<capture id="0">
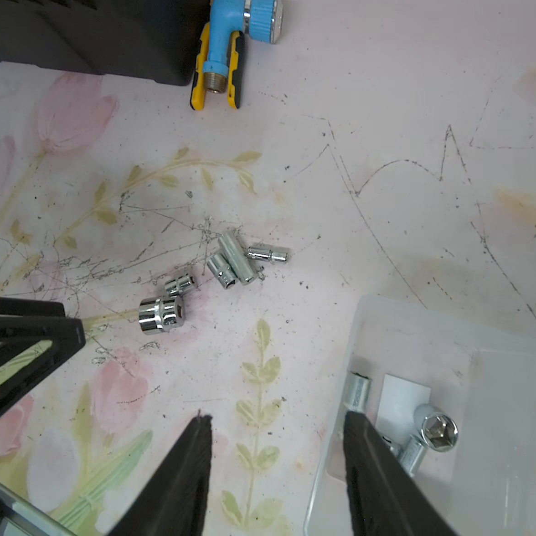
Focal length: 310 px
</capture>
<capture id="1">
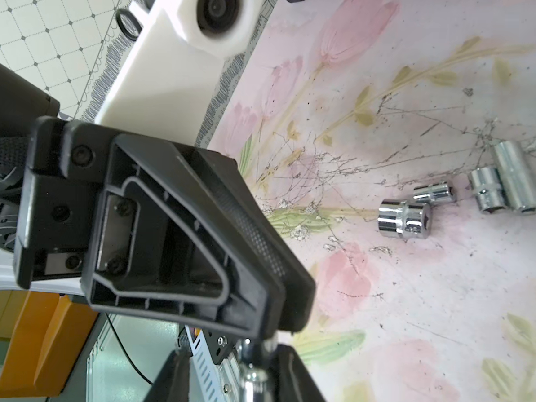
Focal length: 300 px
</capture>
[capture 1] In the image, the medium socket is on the right.
